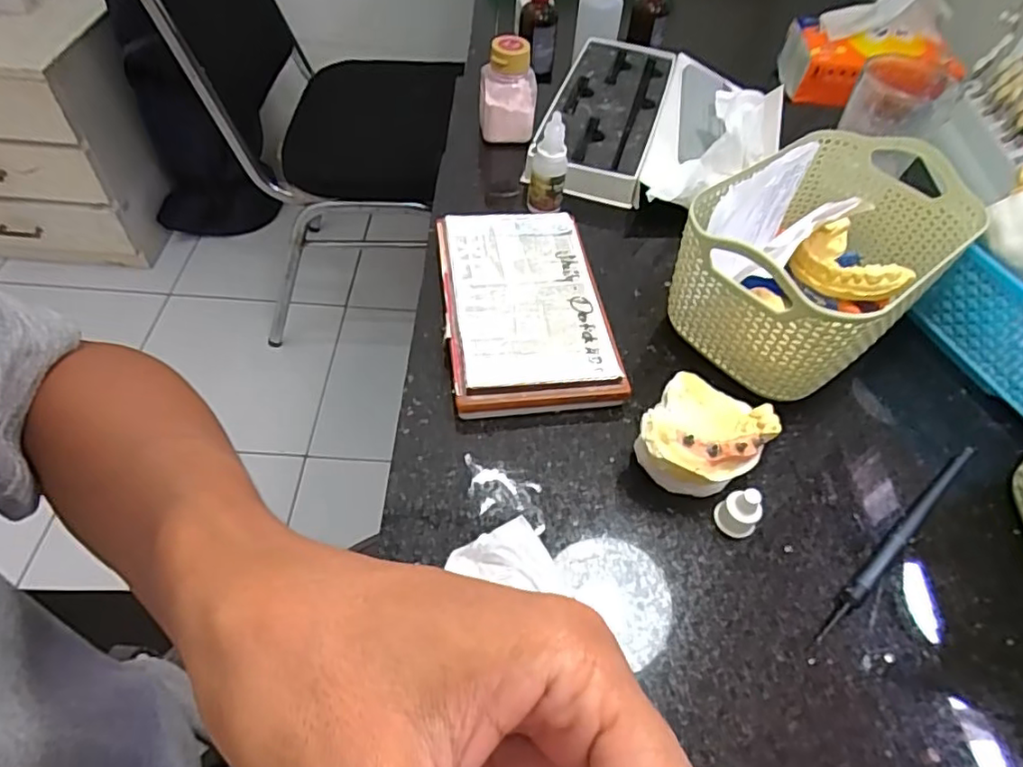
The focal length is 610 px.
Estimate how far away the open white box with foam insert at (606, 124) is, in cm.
52.1
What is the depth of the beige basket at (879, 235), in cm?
37.0
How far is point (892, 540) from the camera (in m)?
0.306
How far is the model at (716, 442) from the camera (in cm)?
31.7
